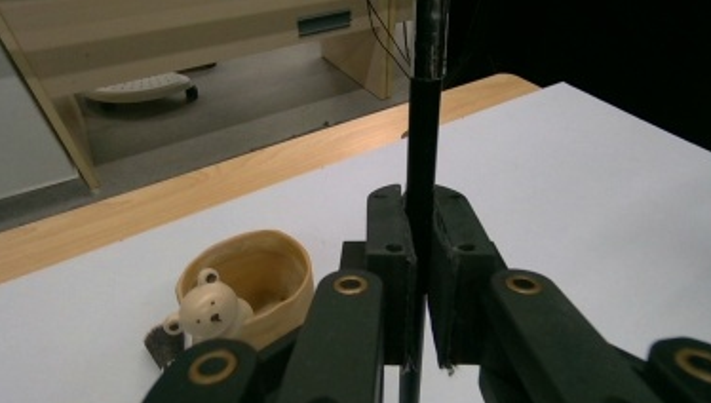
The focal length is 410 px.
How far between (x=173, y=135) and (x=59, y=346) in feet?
4.734

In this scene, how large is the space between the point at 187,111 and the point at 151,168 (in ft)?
1.269

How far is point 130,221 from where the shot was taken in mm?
415

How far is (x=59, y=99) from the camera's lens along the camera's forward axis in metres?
1.260

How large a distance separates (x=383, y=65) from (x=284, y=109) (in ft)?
1.480

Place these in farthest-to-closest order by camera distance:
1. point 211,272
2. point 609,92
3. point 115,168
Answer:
1. point 115,168
2. point 609,92
3. point 211,272

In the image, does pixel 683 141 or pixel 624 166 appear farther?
pixel 683 141

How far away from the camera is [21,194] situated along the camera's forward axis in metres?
1.268

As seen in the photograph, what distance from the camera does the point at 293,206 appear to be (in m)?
0.399

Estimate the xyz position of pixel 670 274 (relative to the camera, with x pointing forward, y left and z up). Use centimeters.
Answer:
(33.0, -26.1, -6.1)

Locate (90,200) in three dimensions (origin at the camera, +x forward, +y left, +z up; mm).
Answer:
(1347, 846, 3)

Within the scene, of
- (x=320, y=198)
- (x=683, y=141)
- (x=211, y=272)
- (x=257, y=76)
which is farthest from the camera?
(x=257, y=76)

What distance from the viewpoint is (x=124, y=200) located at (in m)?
0.438

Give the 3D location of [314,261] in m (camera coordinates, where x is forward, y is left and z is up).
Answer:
(0.348, 0.034, -0.050)

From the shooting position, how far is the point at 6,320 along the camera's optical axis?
0.313 m

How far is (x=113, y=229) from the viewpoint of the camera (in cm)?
40.8

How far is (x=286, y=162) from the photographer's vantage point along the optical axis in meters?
0.487

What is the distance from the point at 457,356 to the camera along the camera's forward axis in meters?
0.083

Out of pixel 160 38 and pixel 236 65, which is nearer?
pixel 160 38

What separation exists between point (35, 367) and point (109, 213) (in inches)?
6.84

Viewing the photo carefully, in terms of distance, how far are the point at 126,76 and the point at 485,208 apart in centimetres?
124.8

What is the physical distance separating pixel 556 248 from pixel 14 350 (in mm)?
420

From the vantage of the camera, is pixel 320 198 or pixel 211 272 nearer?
pixel 211 272
